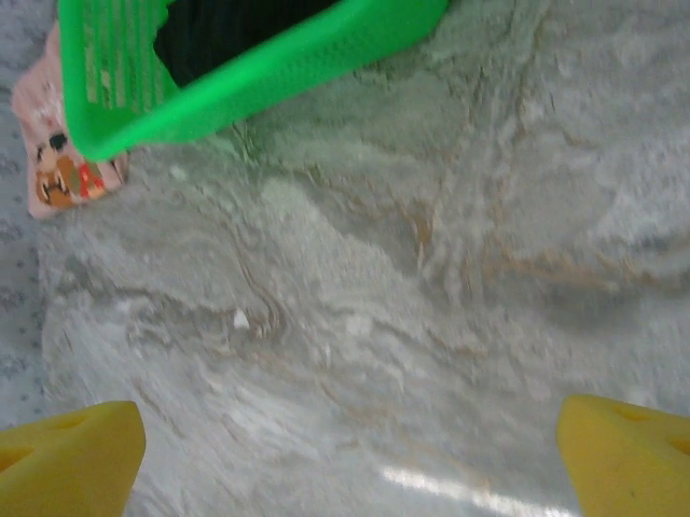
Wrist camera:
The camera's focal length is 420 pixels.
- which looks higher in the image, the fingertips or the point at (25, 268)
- The point at (25, 268)
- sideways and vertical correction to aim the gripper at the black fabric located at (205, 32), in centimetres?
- Left: 10.0 cm; up: 9.1 cm
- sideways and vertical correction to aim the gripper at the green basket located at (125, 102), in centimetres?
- Left: 21.6 cm; up: 3.6 cm
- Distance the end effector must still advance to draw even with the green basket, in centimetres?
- About 36.6 cm
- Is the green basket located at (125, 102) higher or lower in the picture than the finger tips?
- Higher
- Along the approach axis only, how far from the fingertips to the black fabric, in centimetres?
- About 26.8 cm
